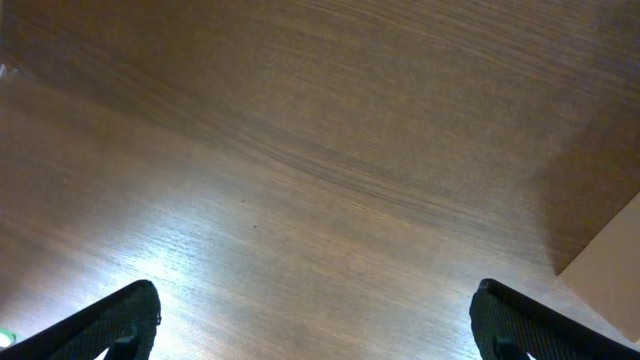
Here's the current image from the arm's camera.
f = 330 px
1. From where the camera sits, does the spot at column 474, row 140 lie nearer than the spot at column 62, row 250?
Yes.
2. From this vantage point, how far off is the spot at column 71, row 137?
~40.1 centimeters.
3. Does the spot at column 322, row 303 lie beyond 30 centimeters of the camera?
Yes.
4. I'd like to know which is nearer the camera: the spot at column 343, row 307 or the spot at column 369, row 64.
The spot at column 369, row 64.
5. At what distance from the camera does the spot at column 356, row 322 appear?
~38.6 centimeters.
